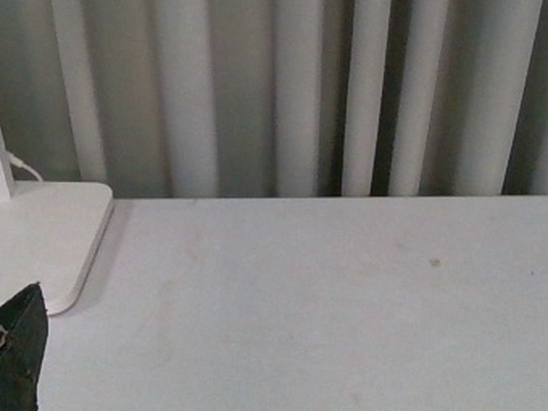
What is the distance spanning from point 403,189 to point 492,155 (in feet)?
0.28

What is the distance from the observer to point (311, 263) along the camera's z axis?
529 millimetres

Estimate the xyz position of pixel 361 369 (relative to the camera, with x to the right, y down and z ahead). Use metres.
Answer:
(0.057, 0.107, 0.432)

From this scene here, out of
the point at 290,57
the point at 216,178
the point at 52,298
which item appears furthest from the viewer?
the point at 216,178

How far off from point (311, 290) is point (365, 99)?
0.598ft

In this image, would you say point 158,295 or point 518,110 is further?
point 518,110

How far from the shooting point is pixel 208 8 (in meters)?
0.54

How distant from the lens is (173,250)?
54.1 centimetres

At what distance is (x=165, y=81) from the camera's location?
578 mm

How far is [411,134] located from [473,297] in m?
0.16

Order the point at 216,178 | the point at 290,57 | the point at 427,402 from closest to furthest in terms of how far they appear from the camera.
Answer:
the point at 427,402 → the point at 290,57 → the point at 216,178

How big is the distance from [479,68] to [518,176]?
140 mm

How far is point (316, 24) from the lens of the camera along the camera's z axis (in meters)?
0.54

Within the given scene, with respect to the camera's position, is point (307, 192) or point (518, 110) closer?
point (518, 110)

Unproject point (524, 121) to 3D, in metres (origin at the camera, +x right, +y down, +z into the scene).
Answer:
(0.238, -0.080, 0.615)

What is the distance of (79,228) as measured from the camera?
53.2cm

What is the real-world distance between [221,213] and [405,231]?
0.541 feet

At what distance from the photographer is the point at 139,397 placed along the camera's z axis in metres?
0.41

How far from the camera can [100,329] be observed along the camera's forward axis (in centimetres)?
45.9

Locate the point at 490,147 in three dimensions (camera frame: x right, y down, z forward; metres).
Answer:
(0.197, -0.053, 0.590)

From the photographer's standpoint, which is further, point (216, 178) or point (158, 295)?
point (216, 178)

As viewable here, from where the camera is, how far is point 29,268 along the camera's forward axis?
48.6cm

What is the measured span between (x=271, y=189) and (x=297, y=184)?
1.60 inches
